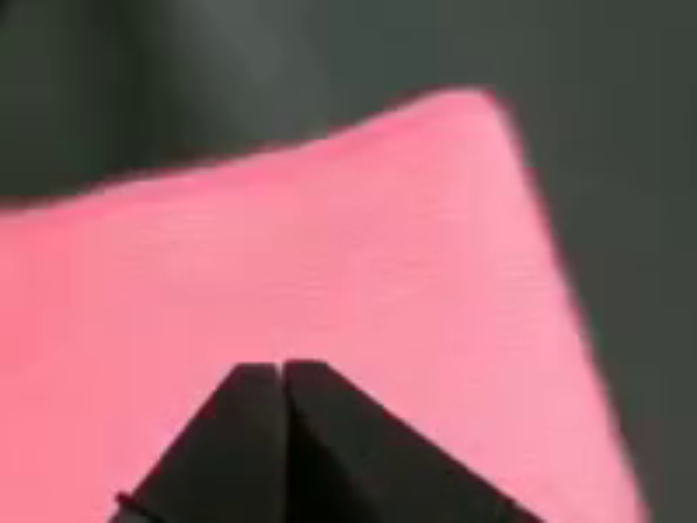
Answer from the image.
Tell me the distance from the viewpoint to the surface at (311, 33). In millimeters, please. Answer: The camera is 269 mm from the surface at (311, 33).
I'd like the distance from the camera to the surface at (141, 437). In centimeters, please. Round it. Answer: Roughly 21 cm from the viewpoint.
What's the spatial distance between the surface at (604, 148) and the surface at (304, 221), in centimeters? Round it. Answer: My estimate is 6 cm.
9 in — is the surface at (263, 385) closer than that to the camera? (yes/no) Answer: Yes
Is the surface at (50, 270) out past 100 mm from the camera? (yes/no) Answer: Yes
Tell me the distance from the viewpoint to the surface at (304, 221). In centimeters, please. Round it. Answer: It's 24 cm away.
